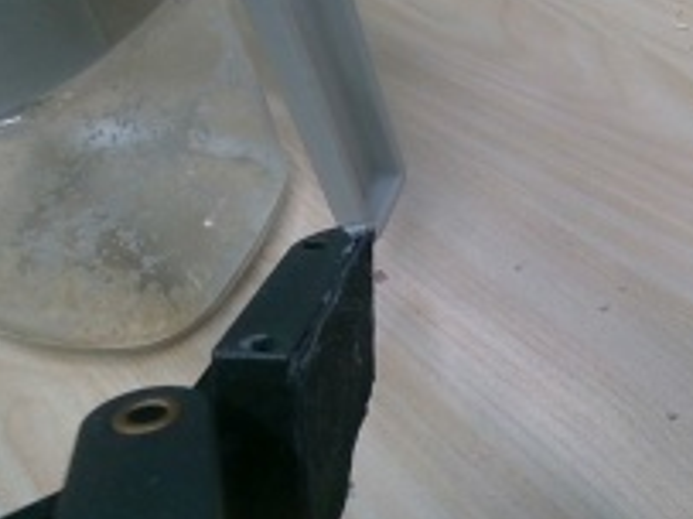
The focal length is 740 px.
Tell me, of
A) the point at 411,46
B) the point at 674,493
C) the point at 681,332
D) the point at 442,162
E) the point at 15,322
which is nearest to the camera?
the point at 674,493

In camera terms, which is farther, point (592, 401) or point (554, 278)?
point (554, 278)

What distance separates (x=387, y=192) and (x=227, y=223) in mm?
42

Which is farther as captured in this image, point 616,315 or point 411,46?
point 411,46

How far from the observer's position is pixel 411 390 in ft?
0.514

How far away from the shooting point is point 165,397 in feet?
0.236

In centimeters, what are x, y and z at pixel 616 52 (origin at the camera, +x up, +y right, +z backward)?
(6.3, 8.2, -21.4)

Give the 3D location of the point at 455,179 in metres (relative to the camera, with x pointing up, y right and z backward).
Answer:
(0.021, 0.029, -0.194)

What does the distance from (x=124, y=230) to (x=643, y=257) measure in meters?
0.112

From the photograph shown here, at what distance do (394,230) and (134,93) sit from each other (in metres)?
0.071

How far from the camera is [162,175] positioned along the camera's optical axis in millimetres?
154

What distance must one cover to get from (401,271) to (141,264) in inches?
2.22

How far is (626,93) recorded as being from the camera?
20.2 cm

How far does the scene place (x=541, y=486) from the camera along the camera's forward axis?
0.138 metres

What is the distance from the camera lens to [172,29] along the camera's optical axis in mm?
143

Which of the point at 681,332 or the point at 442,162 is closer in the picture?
the point at 681,332

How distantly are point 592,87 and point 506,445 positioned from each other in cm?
11.4

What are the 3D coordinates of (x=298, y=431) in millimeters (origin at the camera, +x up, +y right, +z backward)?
(-16, -4, -72)

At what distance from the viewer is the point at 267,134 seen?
187mm

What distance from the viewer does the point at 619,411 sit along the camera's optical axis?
0.470 ft

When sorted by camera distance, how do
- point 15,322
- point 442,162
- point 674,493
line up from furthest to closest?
1. point 442,162
2. point 15,322
3. point 674,493

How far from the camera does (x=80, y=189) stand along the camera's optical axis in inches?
5.72
